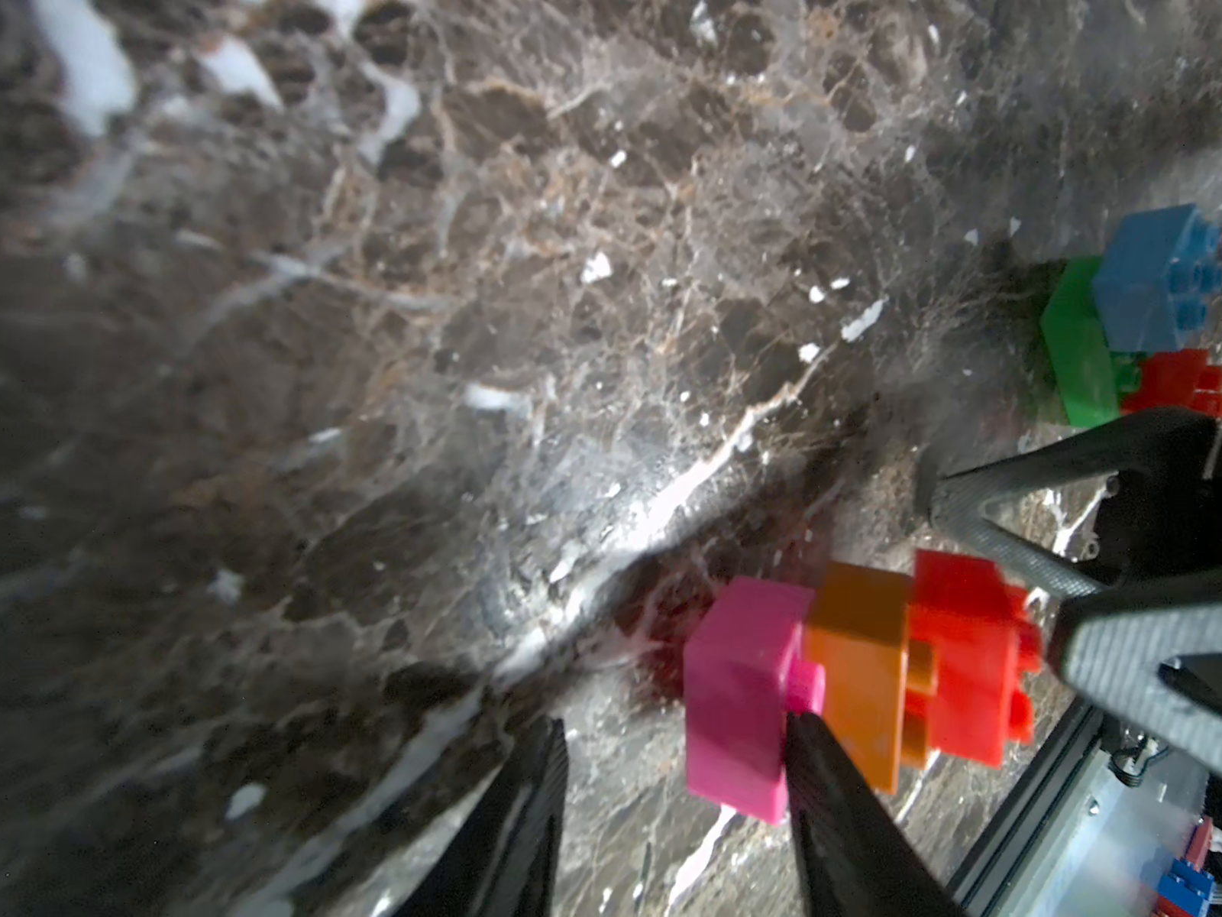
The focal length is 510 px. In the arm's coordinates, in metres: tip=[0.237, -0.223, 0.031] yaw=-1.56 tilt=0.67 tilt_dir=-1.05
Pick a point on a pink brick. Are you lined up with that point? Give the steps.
Pink brick: pixel (731, 697)
Going straight down, the gripper lands at: (617, 684)
Error right in the picture ≈ 0.010 m
Error up in the picture ≈ 0.007 m, after correcting for the viewing angle (in raw pixels, the point is below the landing spot)
Picture right, in the arm's axes = (cos(yaw), sin(yaw)) = (cos(-1.56), sin(-1.56)) = (0.011, -1.000)
Picture up, in the arm's axes = (-sin(yaw), cos(yaw)) = (1.000, 0.011)
Move = error right × picture right + error up × picture up = 0.010 × (0.011, -1.000) + 0.007 × (1.000, 0.011) = (0.007, -0.010) m
Goal = tip + move = (0.237, -0.223) + (0.007, -0.010) = (0.244, -0.233) m
Distance to move = √(0.007² + (-0.010)²) = 0.012 m
Lined up (within 0.02 m)? 0.012 < 0.02, so yes
